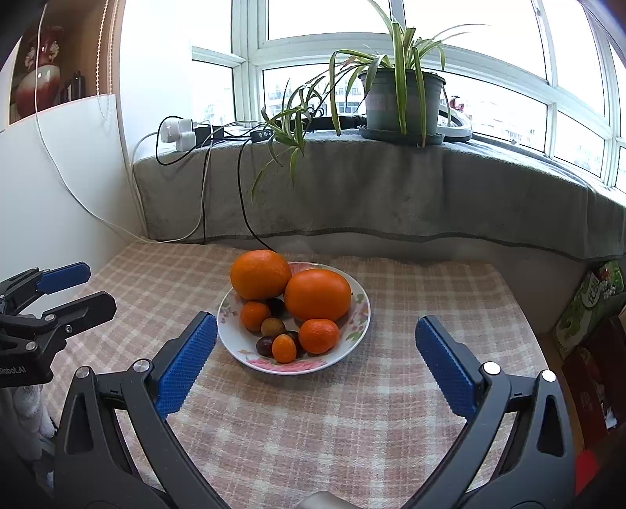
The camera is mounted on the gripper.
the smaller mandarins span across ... 41 millimeters
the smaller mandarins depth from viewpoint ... 221 millimeters
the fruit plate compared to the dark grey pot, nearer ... the fruit plate
